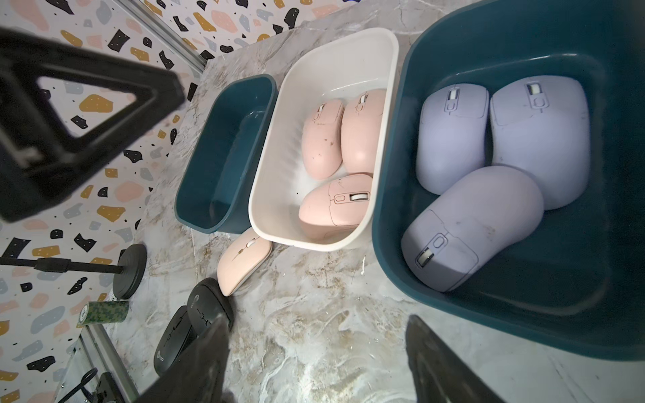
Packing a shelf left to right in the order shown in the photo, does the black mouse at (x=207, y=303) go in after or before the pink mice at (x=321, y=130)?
before

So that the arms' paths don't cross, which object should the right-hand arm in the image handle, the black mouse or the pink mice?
the pink mice

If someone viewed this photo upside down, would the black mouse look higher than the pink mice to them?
yes

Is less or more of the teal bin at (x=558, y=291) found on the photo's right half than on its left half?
more

